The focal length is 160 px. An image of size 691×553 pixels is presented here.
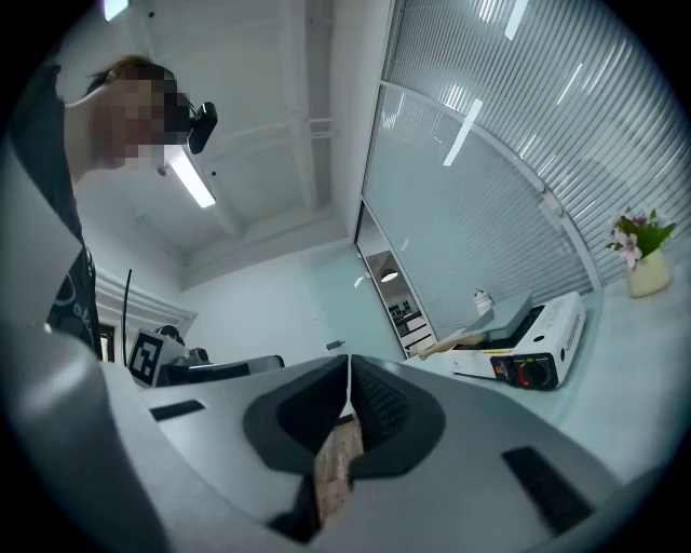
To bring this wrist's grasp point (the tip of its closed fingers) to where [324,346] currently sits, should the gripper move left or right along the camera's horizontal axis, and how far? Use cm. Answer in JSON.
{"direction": "left", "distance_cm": 31.5}

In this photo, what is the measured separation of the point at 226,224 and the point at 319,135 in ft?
6.457

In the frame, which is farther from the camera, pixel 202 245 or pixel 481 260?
pixel 202 245

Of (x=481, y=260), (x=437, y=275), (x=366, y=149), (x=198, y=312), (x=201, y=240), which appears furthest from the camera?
(x=201, y=240)

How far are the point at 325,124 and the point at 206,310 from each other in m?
3.345

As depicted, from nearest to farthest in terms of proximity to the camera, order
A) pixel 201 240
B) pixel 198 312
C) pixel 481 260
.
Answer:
pixel 481 260
pixel 198 312
pixel 201 240

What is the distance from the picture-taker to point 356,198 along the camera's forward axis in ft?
6.174

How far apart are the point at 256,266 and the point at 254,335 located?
1.093 m

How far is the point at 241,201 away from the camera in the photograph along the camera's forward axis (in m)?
2.306

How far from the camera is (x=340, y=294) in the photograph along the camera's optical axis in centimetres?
232.7

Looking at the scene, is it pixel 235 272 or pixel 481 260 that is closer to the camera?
pixel 481 260

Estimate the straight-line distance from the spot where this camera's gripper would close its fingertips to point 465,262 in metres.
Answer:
0.938

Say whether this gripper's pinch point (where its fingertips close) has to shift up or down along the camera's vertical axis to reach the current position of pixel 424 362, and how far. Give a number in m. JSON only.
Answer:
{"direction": "down", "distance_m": 0.350}

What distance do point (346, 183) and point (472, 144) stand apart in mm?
1774

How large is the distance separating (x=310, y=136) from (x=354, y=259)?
186.3 cm

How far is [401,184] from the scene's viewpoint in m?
1.070

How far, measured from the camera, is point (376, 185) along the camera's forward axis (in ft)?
4.584

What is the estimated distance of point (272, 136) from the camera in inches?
65.24

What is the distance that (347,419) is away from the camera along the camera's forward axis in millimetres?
1665

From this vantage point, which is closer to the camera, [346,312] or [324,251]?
[346,312]

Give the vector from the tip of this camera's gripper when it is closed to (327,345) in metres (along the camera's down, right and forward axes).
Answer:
(0.834, -0.257, 1.872)

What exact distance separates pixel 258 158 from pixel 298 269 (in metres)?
1.762

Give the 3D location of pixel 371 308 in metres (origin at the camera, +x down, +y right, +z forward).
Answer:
(0.463, 0.334, 2.267)

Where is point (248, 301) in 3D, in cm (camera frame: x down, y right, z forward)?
(39.8, -151.3, 223.7)

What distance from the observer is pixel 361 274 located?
244.4 centimetres

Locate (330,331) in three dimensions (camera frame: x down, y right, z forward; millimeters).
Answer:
(755, -238, 2147)

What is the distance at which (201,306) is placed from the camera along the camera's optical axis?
84.76 inches
